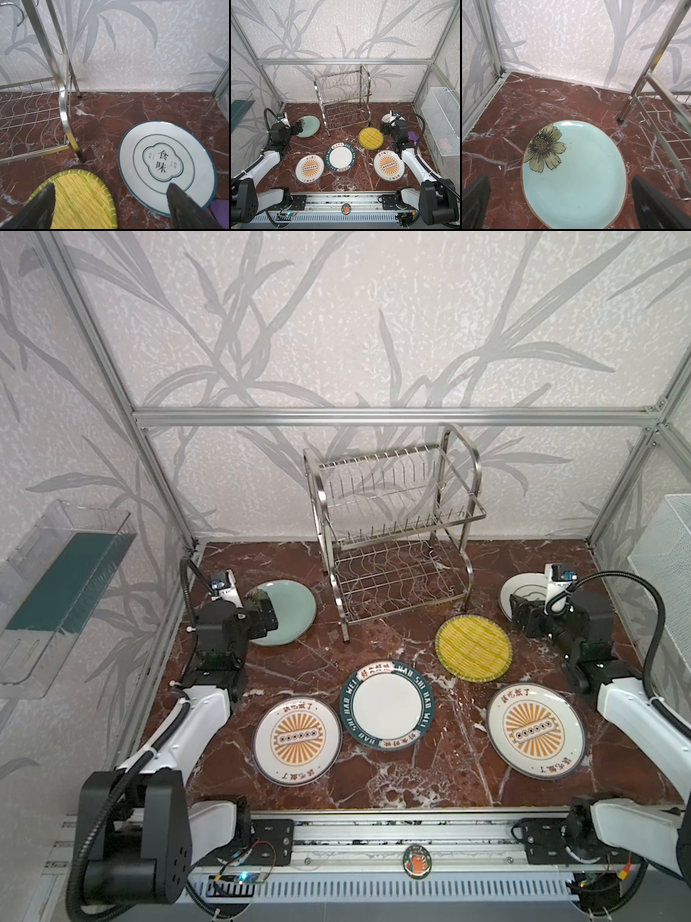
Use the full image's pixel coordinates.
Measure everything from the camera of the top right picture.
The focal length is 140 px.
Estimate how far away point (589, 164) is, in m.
0.287
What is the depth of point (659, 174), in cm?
29.7
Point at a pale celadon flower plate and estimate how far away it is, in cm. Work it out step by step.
Pixel: (574, 185)
Opposite edges: (521, 174), (626, 174)
Span in the image = 626 - 521 = 105 px
Physical span ≈ 19.5 cm
Depth = focal length * physical span / span in the image = 140 * 19.5 / 105 = 26.0 cm
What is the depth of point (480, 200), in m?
0.084
